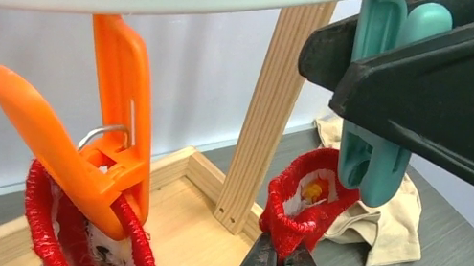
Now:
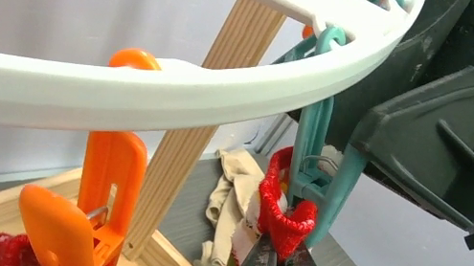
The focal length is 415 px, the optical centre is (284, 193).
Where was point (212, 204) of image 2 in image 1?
hidden
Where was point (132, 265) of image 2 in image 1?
[236, 238]
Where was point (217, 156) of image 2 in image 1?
[314, 126]
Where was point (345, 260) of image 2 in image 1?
[461, 224]
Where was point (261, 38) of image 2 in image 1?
out of view
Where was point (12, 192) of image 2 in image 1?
hidden
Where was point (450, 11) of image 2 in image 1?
out of view
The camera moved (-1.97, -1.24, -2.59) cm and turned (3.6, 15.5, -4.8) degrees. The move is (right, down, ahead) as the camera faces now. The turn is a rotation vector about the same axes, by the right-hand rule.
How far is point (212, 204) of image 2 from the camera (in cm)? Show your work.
Same point in image 1: hidden, so can't triangulate
Estimated depth ≈ 73.0 cm
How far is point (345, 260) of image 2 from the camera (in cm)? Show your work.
Same point in image 1: (461, 224)
Lens distortion: small
Corrected for the turn = (461, 224) rotated by (-3.6, -15.5, 4.8) degrees = (336, 257)
Disparity in x = 336 − 345 = -9 px, too small to triangulate
Estimated depth ≈ 88.9 cm
